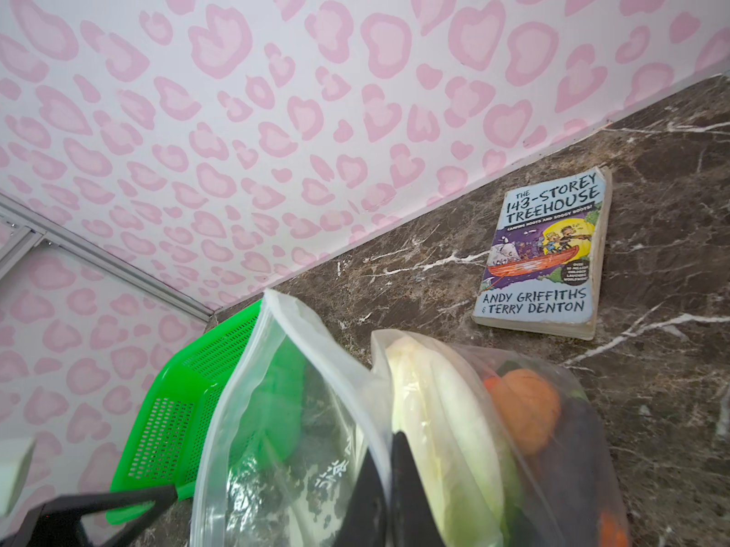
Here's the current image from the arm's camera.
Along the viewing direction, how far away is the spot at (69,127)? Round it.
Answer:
Approximately 56 cm.
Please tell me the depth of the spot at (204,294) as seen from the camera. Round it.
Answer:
Approximately 89 cm.
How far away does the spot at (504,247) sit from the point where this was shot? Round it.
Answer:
Approximately 40 cm.
